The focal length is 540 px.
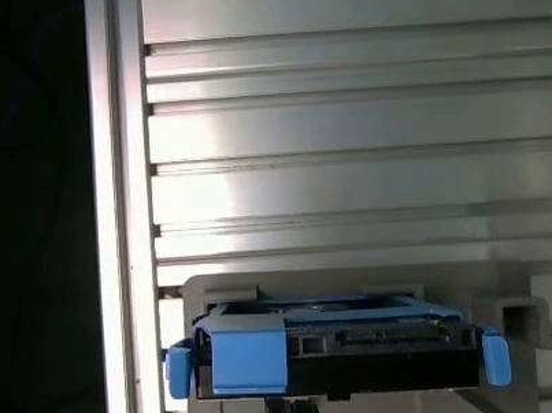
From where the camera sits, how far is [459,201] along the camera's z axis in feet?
1.152

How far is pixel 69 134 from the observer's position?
3.883 feet

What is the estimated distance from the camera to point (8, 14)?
3.924 feet

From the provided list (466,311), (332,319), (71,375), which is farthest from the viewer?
(71,375)

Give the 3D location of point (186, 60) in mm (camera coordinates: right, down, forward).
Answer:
(-58, -95, 354)

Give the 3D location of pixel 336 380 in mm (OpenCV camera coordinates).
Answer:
(21, 61, 190)

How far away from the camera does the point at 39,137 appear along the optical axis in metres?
1.180

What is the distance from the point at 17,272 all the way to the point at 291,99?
101.3 cm

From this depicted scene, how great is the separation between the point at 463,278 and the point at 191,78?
21.6cm

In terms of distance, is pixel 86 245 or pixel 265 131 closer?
pixel 265 131

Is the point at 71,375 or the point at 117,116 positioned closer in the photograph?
the point at 117,116

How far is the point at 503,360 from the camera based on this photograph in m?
0.181

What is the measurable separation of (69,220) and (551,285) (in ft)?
3.397

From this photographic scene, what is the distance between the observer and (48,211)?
46.07 inches

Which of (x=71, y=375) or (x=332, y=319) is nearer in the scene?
(x=332, y=319)

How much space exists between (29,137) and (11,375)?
0.523 metres

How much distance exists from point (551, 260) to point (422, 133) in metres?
0.116

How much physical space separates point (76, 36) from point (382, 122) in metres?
1.044

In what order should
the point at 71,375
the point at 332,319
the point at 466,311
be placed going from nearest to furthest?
the point at 332,319 → the point at 466,311 → the point at 71,375

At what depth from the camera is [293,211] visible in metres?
0.349

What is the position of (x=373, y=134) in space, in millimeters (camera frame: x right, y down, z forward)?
(63, -46, 353)

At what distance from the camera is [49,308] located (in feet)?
3.795

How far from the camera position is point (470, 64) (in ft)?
1.170
